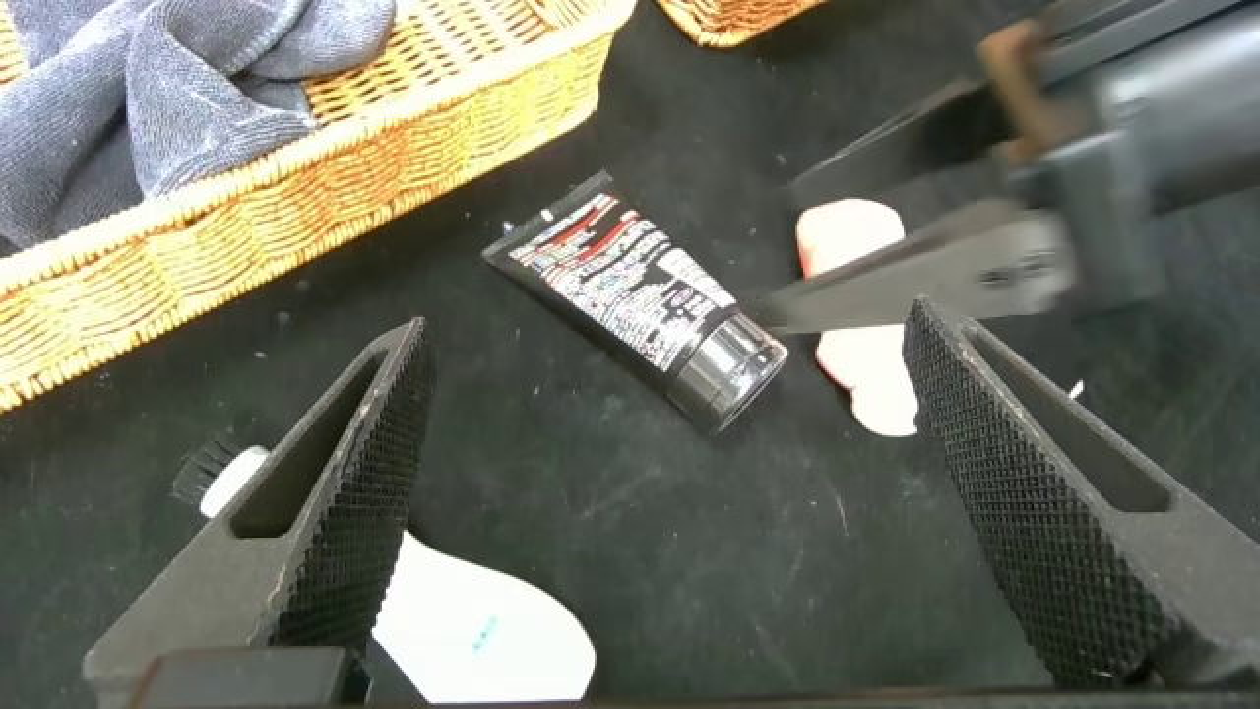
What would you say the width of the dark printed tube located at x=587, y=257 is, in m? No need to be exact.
I'd estimate 0.05 m.
